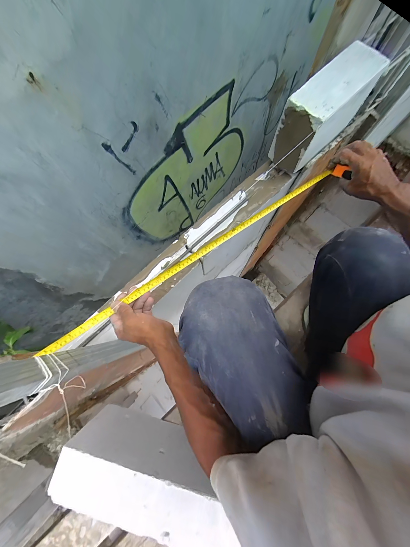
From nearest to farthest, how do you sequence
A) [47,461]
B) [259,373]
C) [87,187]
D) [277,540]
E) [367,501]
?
[367,501]
[277,540]
[259,373]
[47,461]
[87,187]

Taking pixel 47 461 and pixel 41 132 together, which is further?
pixel 41 132

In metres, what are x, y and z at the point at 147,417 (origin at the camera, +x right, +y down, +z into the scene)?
(-0.168, 0.418, 0.592)

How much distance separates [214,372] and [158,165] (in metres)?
1.366

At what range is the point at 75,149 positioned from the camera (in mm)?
910

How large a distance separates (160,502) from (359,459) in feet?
1.512

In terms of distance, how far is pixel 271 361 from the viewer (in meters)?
0.250

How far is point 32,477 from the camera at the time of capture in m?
0.584

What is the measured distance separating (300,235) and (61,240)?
149.4 cm

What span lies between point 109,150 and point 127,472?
1.217 meters

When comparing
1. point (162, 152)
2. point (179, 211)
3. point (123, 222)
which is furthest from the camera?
point (179, 211)

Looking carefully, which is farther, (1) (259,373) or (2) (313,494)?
(1) (259,373)

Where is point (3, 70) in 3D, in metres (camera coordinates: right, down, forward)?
(-0.602, -0.606, 0.606)

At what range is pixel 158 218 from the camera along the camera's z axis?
67.77 inches

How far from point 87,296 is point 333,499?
205.3cm

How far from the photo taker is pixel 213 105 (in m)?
1.172

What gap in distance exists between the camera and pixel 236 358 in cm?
23.7

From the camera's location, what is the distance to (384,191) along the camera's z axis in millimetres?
439

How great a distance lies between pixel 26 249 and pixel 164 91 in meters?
1.080

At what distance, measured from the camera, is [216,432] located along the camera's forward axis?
0.302 m

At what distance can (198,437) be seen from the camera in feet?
1.009

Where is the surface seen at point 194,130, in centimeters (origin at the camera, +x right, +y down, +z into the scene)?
(-6.9, -90.0, 128.2)

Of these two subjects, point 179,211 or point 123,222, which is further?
point 179,211
